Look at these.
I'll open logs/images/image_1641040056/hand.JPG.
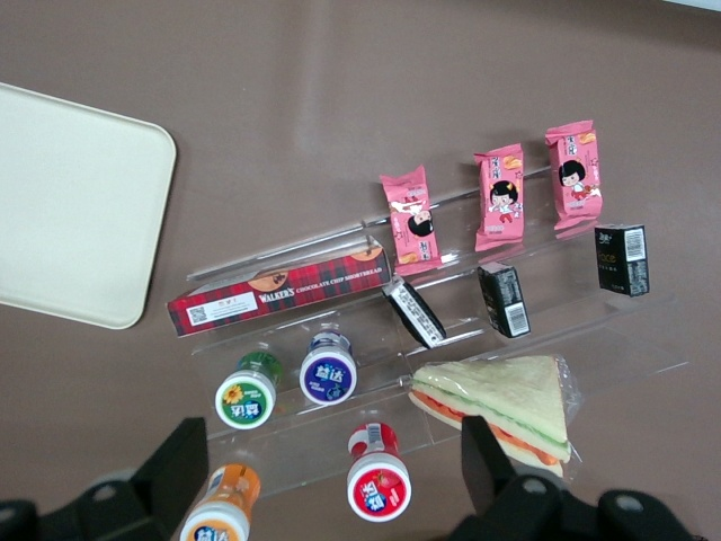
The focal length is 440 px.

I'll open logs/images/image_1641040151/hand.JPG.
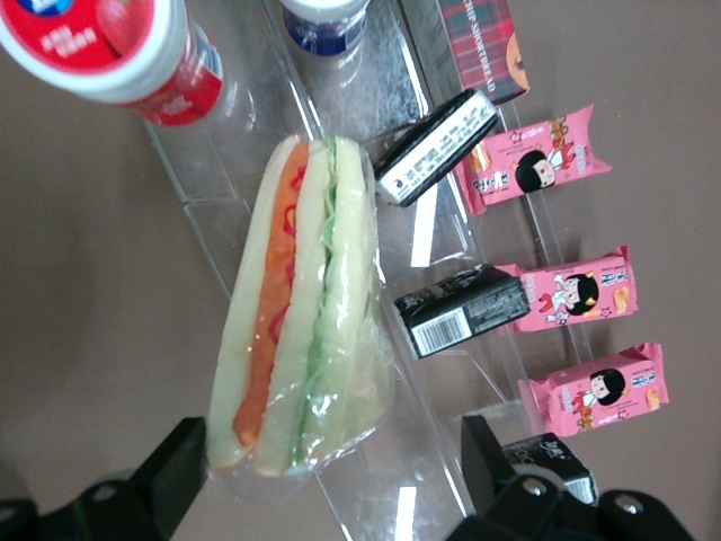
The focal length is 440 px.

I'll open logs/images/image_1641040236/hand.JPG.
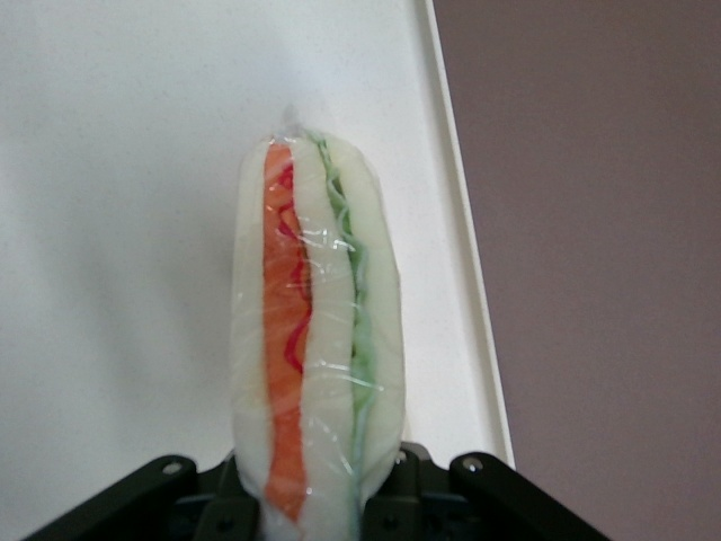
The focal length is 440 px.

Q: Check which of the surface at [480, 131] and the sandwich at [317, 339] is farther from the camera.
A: surface at [480, 131]
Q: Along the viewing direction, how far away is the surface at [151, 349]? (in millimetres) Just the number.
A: 190
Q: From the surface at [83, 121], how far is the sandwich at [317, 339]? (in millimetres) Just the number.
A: 154
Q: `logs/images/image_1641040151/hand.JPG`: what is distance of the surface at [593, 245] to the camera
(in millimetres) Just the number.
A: 407
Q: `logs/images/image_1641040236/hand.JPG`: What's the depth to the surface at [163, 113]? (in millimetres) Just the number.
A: 186
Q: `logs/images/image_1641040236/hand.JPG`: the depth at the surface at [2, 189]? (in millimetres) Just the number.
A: 178
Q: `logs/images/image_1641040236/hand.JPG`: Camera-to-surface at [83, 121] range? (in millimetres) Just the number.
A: 181
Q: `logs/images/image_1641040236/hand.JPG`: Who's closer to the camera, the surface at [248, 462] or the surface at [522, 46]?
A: surface at [248, 462]
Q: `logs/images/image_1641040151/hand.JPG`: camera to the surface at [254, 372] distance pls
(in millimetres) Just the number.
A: 152
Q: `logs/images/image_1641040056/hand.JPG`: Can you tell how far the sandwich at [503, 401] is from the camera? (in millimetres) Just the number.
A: 371
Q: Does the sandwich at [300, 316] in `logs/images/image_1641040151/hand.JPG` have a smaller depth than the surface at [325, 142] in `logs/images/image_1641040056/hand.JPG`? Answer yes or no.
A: Yes.
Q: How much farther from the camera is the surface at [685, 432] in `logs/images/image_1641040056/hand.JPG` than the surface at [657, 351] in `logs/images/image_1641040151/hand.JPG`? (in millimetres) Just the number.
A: 264
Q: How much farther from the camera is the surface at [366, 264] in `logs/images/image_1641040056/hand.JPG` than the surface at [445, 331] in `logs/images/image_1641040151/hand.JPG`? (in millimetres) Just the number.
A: 209
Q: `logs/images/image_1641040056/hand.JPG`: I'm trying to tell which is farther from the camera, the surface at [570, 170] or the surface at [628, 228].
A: surface at [570, 170]
